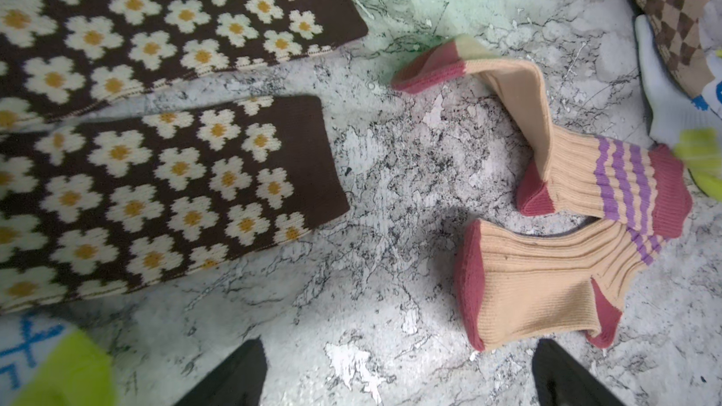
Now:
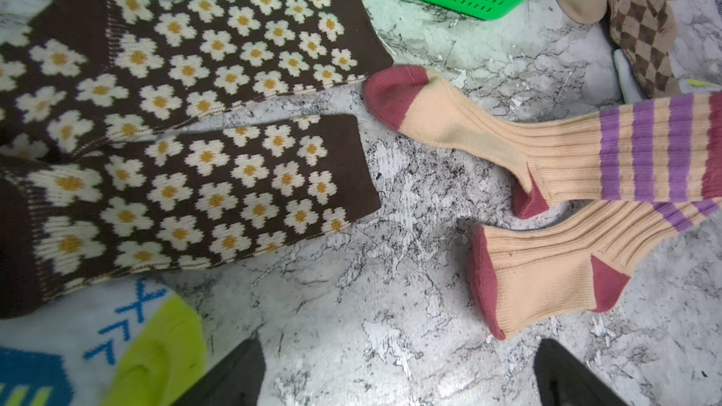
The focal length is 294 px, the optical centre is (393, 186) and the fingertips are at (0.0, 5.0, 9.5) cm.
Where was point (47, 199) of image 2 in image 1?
out of view
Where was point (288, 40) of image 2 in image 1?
out of view
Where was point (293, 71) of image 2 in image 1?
[235, 40]
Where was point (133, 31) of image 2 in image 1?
out of view
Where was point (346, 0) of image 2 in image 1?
out of view
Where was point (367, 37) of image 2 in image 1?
out of view
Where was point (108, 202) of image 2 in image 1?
out of view
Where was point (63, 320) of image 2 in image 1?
out of view
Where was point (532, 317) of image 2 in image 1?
[522, 330]
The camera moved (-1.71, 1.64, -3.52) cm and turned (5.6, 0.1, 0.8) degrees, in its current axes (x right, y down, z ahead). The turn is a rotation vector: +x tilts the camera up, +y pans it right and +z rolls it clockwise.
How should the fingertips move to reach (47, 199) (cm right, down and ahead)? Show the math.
Same point in image 1: out of view, so can't triangulate
Depth by eye: about 12.3 cm
Right of the camera = (x - centre x) * depth / focal length = (47 - 393) * 12.3 / 294 = -14.5 cm
Down from the camera = (y - centre y) * depth / focal length = (199 - 186) * 12.3 / 294 = 0.5 cm
Offset = (right, down, depth) - fingertips = (-14.5, 0.5, 12.3) - (0.0, 5.0, 9.5) = (-14.5, -4.5, 2.8) cm
Is that point where the fingertips would close? no
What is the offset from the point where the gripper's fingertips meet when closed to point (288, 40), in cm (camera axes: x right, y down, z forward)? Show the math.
Same point in image 1: out of view, so can't triangulate
Depth by eye: about 20.5 cm
Right of the camera: about -7.3 cm
Down from the camera: about -9.5 cm
Offset = (right, down, depth) - fingertips = (-7.3, -9.5, 20.5) - (0.0, 5.0, 9.5) = (-7.3, -14.5, 11.0) cm
Is that point where the fingertips would close? no
